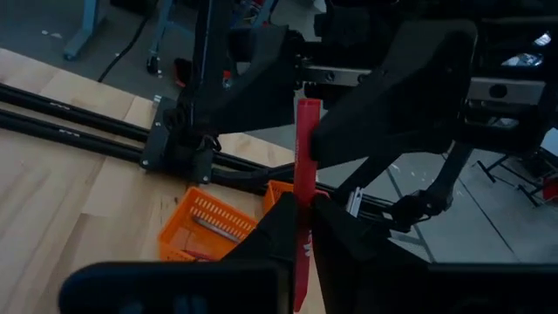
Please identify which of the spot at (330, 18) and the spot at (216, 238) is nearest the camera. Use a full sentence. Of the two, the spot at (330, 18) and the spot at (216, 238), the one nearest the camera is the spot at (330, 18).
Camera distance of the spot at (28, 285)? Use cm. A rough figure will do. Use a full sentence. The spot at (28, 285) has a depth from the camera of 32cm.
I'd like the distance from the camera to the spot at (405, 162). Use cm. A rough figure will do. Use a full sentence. The spot at (405, 162) has a depth from the camera of 354cm.
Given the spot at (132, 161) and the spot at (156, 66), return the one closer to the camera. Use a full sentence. Of the spot at (156, 66) and the spot at (132, 161), the one nearer the lens is the spot at (132, 161).
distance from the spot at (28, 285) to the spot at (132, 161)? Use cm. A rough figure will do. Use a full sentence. The actual distance between the spot at (28, 285) and the spot at (132, 161) is close to 23cm.
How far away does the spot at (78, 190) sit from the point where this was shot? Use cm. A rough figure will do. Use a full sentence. The spot at (78, 190) is at a depth of 42cm.
